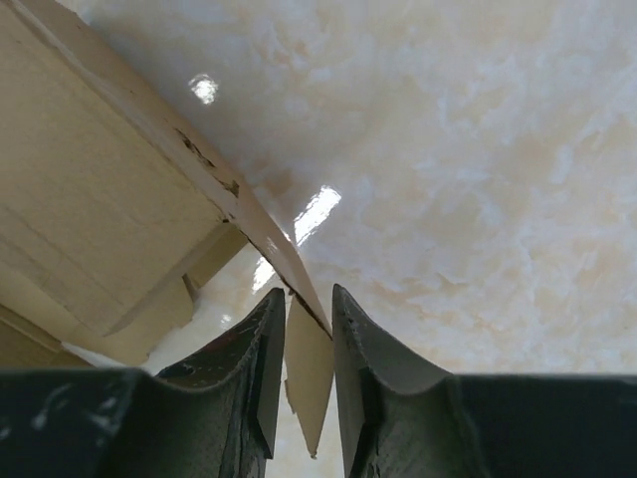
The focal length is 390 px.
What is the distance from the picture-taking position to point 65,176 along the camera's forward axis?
4.61 inches

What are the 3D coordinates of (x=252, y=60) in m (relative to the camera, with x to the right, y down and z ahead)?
(-0.036, -0.098, 0.210)

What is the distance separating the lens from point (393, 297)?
0.890ft

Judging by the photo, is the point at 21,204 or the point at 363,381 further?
the point at 21,204

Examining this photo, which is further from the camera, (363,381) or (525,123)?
(525,123)

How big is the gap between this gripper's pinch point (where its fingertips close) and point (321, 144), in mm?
112

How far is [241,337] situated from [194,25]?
0.178 meters

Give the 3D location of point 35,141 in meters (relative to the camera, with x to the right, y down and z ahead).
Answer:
(-0.083, -0.030, 0.113)

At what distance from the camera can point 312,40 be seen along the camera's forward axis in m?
0.211

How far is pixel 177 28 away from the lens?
7.87 inches

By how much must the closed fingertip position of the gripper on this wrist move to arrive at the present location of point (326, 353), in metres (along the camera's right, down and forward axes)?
(0.007, 0.024, 0.006)

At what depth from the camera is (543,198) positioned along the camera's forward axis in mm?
262

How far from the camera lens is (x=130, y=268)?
127mm

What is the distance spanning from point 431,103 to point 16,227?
0.211m

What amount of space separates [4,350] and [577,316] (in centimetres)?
39.0

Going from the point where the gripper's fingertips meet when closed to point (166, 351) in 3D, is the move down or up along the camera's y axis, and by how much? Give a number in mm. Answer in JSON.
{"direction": "down", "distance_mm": 53}

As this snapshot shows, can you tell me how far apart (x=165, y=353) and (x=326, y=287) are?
0.384 feet

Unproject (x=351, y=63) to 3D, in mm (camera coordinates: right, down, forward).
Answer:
(19, -100, 217)

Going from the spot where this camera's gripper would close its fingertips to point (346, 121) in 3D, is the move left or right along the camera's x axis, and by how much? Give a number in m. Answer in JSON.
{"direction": "right", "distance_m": 0.020}

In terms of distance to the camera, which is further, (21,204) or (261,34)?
(261,34)

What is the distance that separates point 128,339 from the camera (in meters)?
0.250

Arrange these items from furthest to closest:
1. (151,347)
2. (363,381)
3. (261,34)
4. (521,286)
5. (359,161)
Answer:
(521,286) > (151,347) > (359,161) > (261,34) > (363,381)

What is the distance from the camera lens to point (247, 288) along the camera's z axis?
253mm

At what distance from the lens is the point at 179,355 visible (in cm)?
26.3

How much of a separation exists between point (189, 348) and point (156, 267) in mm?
151

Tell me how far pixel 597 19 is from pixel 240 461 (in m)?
0.294

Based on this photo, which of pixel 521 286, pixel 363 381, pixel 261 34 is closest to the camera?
pixel 363 381
